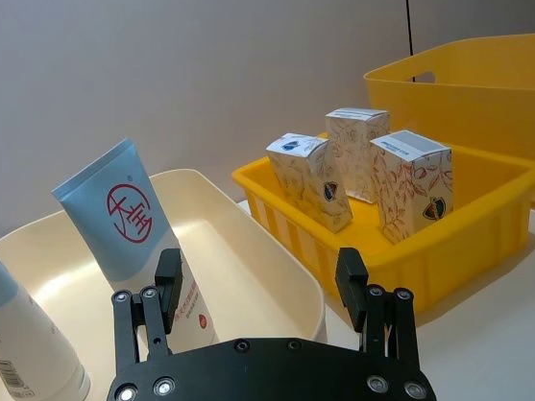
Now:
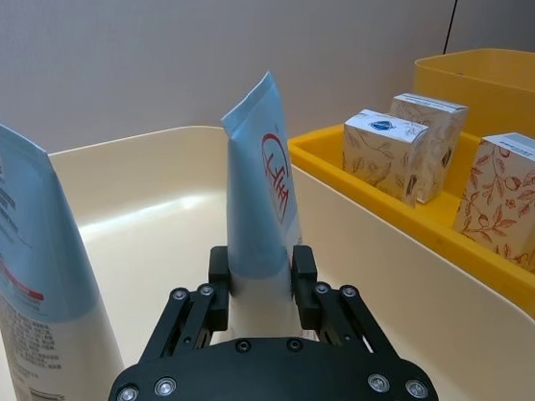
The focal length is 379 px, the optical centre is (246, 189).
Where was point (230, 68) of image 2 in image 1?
[188, 120]
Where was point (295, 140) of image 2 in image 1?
[242, 169]
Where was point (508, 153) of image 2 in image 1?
[384, 152]
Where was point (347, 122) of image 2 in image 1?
[268, 147]
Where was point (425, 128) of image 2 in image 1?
[325, 140]
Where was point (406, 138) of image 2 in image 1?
[303, 154]
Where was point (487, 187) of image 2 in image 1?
[384, 183]
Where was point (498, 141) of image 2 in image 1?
[380, 142]
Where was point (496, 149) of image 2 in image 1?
[378, 149]
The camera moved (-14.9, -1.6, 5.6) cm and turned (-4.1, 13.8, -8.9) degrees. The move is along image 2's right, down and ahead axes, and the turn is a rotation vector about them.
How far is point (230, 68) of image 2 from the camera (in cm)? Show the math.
Same point in image 1: (188, 120)
Lens distortion: small
With the camera's turn undone = (188, 120) rotated by (4.1, -13.8, 8.9) degrees = (102, 70)
Parallax in x = 102 − 230 = -128 px
Pixels from centre = 102 − 246 = -144 px
Depth = (focal length × move right − pixels from centre × move ahead) ÷ parallax = (379 × (-14.9) − (-144) × 5.6) ÷ (-128) = (-5647.1 − (-806.4)) ÷ (-128) = -4840.7 ÷ (-128) = 37.8 cm
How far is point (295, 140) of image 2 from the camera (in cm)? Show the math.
Same point in image 1: (242, 169)
Lens distortion: small
With the camera's turn undone = (242, 169) rotated by (4.1, -13.8, 8.9) degrees = (154, 133)
Parallax in x = 154 − 295 = -141 px
Pixels from centre = 154 − 246 = -92 px
Depth = (focal length × move right − pixels from centre × move ahead) ÷ parallax = (379 × (-14.9) − (-92) × 5.6) ÷ (-141) = (-5647.1 − (-515.2)) ÷ (-141) = -5131.9 ÷ (-141) = 36.4 cm
